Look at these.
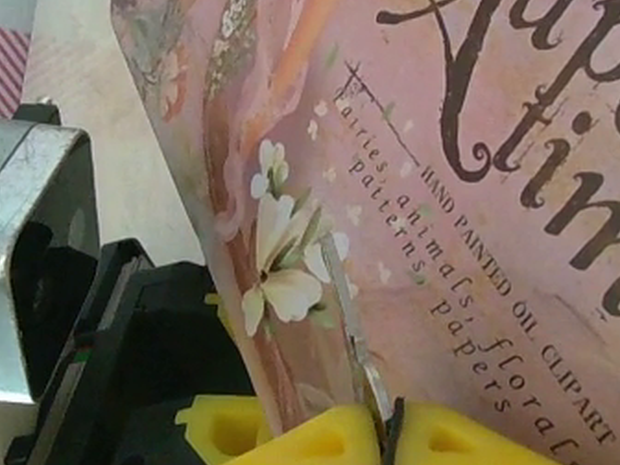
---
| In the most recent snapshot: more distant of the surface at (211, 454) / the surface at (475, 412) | the surface at (211, 454) |
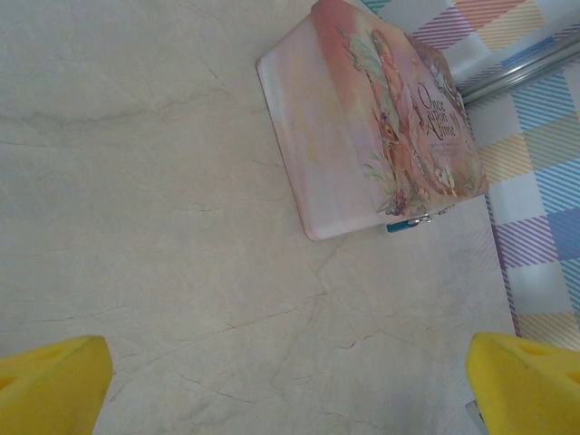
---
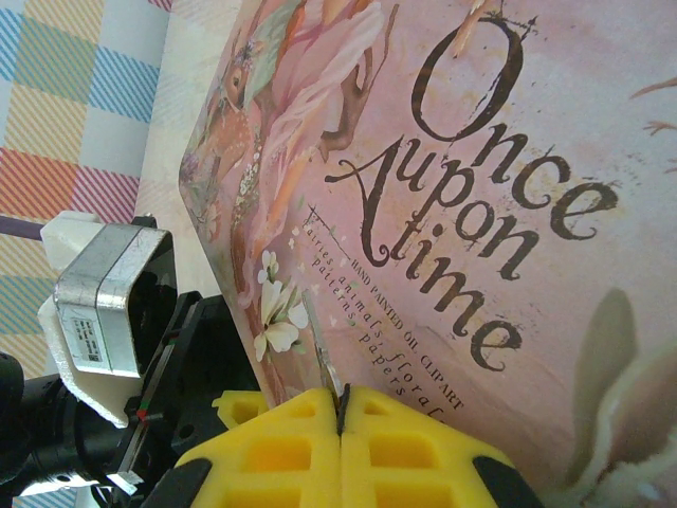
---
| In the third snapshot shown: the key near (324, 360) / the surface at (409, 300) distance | 3.3 cm |
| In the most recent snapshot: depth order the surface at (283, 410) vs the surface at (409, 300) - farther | the surface at (409, 300) |
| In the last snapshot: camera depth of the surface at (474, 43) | 9.9 cm |
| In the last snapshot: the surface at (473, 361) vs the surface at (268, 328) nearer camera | the surface at (473, 361) |
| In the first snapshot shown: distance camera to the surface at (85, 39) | 50.6 cm |
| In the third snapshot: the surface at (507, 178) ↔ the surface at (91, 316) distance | 12.9 cm |
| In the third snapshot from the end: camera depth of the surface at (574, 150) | 8.7 cm |
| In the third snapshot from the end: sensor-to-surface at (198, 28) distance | 17.0 cm |
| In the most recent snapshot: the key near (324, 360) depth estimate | 12.1 cm |
